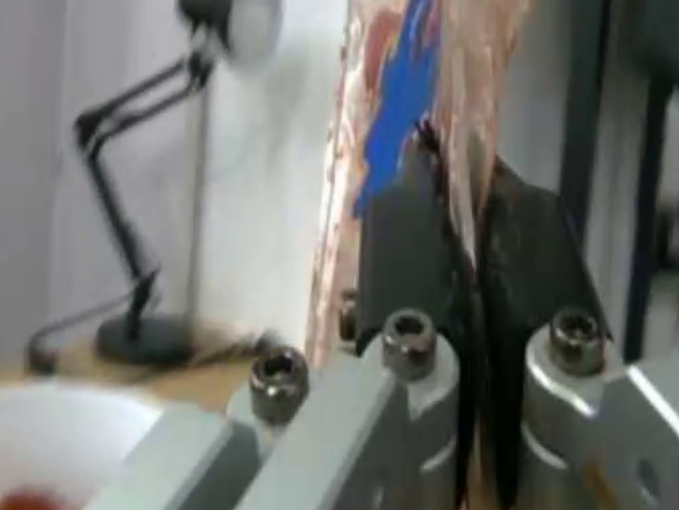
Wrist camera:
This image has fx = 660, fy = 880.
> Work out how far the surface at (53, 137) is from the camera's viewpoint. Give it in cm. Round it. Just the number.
138
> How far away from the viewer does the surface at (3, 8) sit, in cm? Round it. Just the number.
124
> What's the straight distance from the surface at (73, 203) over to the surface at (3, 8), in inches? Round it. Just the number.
12
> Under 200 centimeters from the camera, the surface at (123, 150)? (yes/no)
Yes
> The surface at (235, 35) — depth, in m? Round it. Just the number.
0.88
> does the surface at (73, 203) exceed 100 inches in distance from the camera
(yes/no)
No
